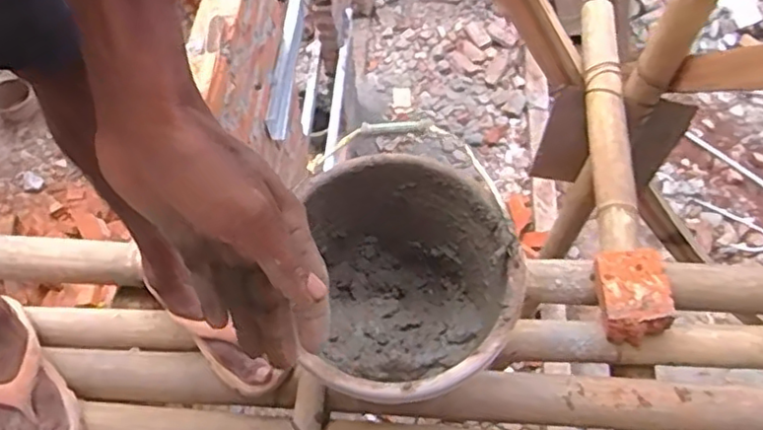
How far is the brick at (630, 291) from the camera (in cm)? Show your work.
Edge pixels: (636, 248), (636, 347)
Physical span ≈ 12.5 cm
Apparent span = 347 - 248 = 99 px
Focal length ≈ 640 px
Depth = focal length * physical span / apparent span = 640 * 12.5 / 99 = 80.8 cm
